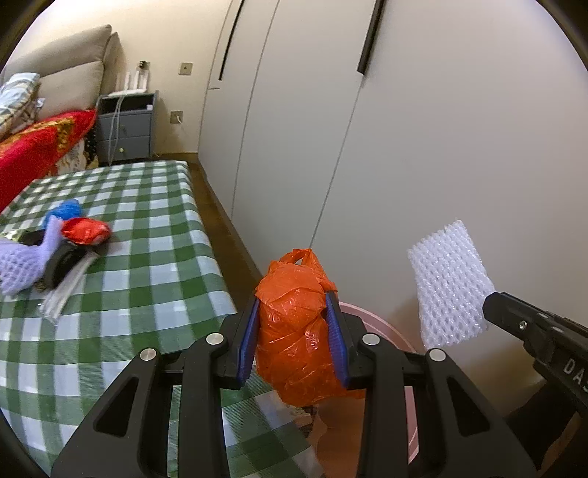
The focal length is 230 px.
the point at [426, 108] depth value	20.1 centimeters
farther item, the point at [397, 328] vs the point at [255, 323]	the point at [397, 328]
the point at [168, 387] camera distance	6.0 centimeters
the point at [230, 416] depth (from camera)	12.4 centimeters
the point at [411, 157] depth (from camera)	23.5 centimeters
